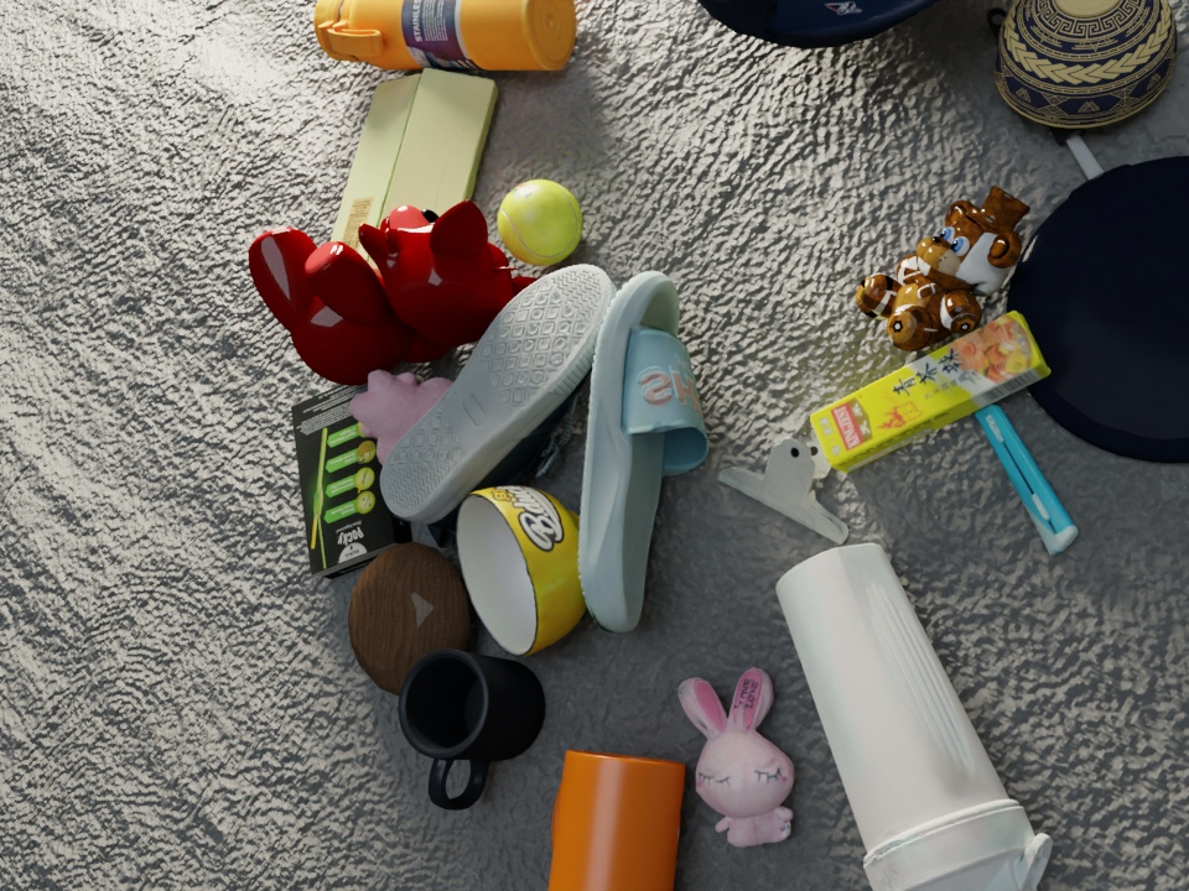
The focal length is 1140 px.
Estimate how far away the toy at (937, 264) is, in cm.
73.0
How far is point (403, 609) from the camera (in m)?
0.822
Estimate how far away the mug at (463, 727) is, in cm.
77.9
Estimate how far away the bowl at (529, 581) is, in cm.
78.7
